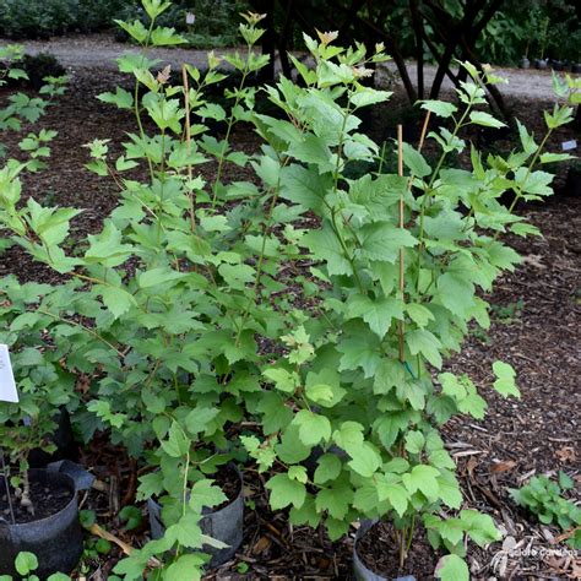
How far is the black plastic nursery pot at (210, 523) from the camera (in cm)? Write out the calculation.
Opposite edges: (227, 465), (227, 561)
True size ≈ 29.5 cm
Size in pixels = 561 − 465 = 96 px
Focal length ≈ 700 px
Depth = focal length × true size ÷ size in pixels = 700 × 29.5 ÷ 96 = 215.1 cm
